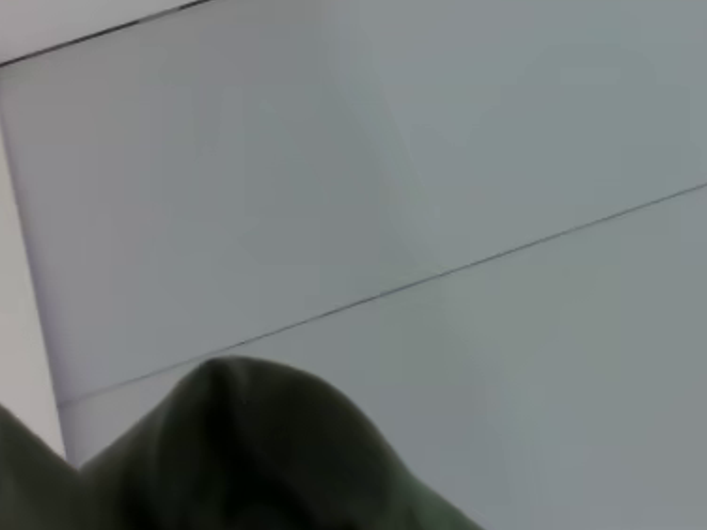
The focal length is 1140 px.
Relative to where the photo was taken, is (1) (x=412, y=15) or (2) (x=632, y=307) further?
(1) (x=412, y=15)

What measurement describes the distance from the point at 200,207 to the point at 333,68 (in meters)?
0.186

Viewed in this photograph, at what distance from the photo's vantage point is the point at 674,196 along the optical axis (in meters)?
0.988

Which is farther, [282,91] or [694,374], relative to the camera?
[282,91]

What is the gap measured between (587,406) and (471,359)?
101 mm

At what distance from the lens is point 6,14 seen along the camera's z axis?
1.087 metres

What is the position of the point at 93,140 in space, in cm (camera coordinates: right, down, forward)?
(-24.5, -11.8, 109.1)

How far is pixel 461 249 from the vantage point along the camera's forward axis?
989 millimetres

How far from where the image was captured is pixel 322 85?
1083mm

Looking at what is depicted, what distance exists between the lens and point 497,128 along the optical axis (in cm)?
103.9

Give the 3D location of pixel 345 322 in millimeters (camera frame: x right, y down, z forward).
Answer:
(-7, 49, 972)

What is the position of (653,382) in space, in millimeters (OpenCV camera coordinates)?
(239, 94, 910)

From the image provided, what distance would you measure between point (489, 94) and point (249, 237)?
0.844 feet

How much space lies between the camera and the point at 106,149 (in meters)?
1.084

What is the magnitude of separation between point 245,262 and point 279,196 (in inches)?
2.79

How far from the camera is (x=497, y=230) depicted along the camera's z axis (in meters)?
0.992

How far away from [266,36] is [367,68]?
10.7cm

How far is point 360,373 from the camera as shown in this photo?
0.948 metres

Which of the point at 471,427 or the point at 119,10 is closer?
the point at 471,427

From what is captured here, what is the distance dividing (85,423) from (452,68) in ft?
1.514

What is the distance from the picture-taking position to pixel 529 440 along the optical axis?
901 mm
